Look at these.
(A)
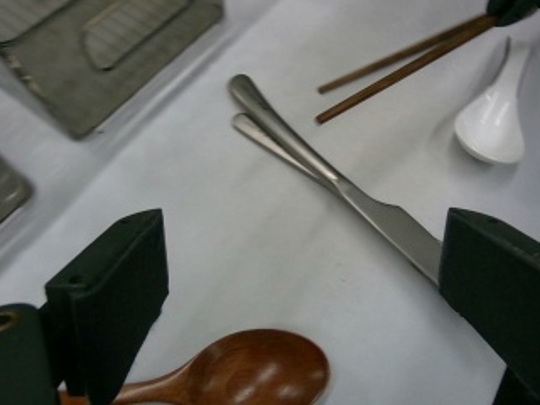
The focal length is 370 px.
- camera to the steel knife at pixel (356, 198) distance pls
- Its depth is about 8.0 inches.
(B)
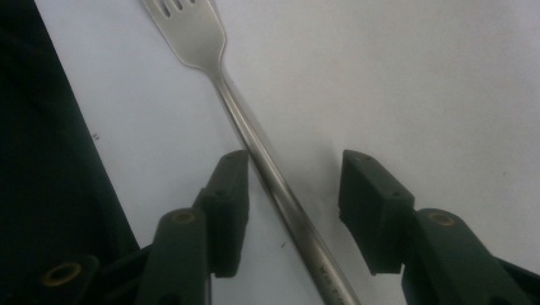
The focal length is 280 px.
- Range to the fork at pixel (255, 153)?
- 4.6 inches from the camera.
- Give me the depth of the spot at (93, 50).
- Maybe 4.6 inches.
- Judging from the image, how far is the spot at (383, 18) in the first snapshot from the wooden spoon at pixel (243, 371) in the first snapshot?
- About 10.7 inches, straight-line.
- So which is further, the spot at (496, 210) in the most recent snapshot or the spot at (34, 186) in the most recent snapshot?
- The farther one is the spot at (34, 186) in the most recent snapshot.
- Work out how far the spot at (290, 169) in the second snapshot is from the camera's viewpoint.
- It's roughly 4.6 inches from the lens.
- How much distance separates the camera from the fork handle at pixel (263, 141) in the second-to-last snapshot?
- It's about 9.1 inches away.
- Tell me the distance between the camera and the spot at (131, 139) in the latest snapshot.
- It's roughly 4.7 inches from the lens.
